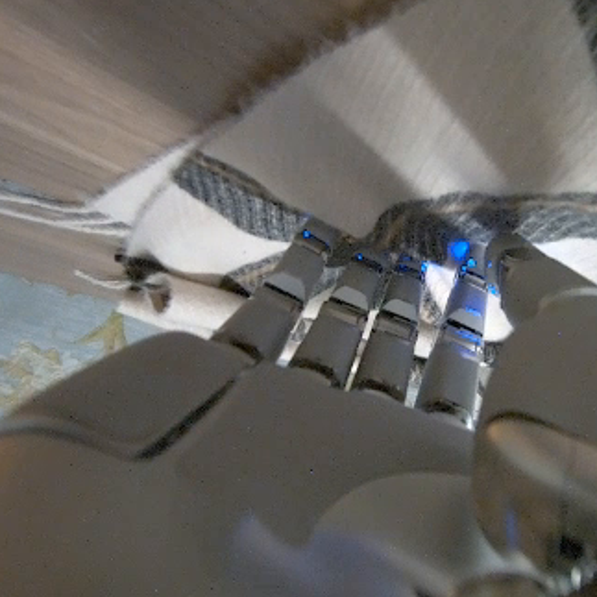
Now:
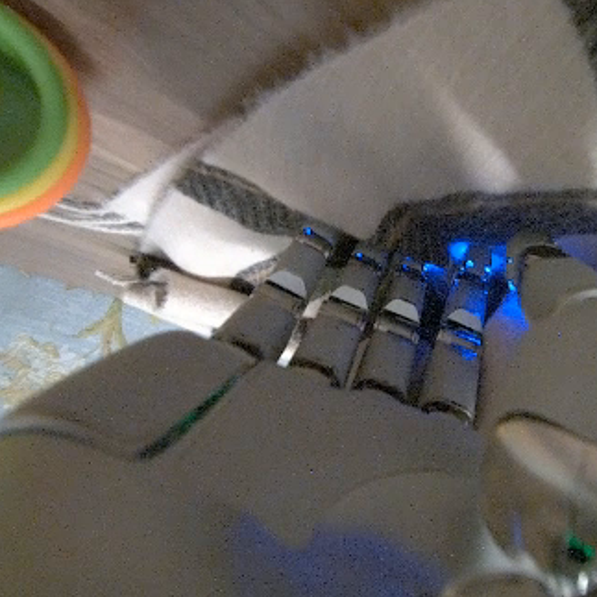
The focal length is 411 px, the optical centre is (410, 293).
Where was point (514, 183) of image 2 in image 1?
moved
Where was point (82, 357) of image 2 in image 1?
hidden
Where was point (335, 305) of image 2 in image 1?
on the gripper
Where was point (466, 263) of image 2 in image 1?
moved
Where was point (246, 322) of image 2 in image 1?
on the gripper
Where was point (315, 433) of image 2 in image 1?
on the gripper
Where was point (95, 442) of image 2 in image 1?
on the gripper
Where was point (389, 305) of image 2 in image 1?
on the gripper
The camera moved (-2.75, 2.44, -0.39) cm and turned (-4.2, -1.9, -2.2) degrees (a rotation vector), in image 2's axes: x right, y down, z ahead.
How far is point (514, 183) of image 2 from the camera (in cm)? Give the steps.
Same point in image 1: it moved, so can't triangulate
Depth ≈ 11.9 cm
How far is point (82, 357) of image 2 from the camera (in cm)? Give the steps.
Same point in image 1: hidden, so can't triangulate
Depth ≈ 42.7 cm
